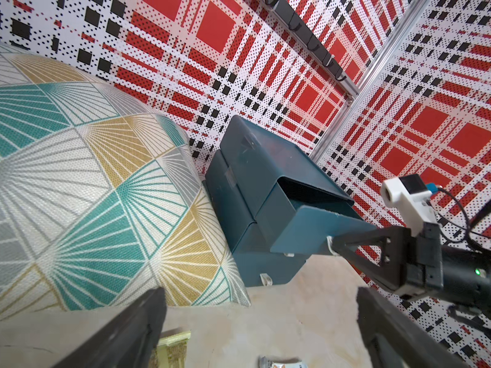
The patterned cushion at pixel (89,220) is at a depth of 18.6 centimeters.
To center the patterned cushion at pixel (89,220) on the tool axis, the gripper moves 15.3 centimeters to the left and 2.5 centimeters down.
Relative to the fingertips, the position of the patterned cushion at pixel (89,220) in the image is higher.
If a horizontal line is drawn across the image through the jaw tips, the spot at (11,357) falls below it.
